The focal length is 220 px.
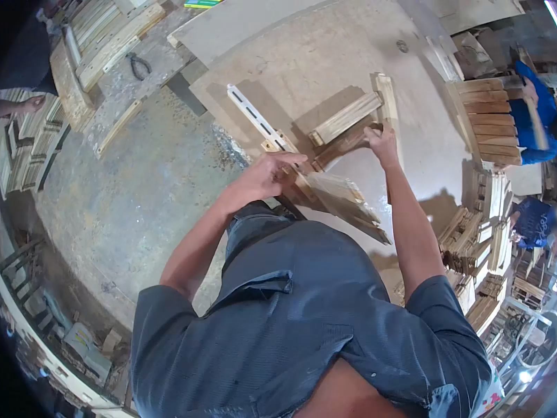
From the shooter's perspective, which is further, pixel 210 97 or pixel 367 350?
pixel 210 97

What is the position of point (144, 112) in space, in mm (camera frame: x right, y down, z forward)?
(-869, -591, 1063)

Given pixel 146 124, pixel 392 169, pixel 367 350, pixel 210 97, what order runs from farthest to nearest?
pixel 146 124 → pixel 210 97 → pixel 392 169 → pixel 367 350

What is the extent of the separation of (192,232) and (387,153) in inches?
17.84

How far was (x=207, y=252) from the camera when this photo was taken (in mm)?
380

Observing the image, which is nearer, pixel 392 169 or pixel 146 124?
pixel 392 169

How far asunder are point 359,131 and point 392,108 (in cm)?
15.0

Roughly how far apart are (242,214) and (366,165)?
37.6 centimetres

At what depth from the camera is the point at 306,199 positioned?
55.9 cm

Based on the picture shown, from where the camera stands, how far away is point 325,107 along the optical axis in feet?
1.695

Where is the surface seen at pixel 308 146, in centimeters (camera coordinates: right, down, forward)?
(7.4, -15.9, 52.7)

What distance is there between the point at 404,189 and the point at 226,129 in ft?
1.432

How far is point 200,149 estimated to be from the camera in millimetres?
1239

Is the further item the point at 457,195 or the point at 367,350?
the point at 457,195

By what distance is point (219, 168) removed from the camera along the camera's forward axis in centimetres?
124.5

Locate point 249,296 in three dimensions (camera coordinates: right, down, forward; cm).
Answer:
(-3.6, 10.3, 23.7)

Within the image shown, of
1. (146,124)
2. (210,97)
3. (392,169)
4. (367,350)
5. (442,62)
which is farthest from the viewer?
(146,124)

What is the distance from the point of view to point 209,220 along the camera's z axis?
37.4cm

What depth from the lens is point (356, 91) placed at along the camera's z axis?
1.724 ft

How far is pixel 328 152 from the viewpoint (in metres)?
0.538

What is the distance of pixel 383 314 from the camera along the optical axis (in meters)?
0.219

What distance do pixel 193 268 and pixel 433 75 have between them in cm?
99.3

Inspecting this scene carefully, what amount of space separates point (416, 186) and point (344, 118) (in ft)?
1.228
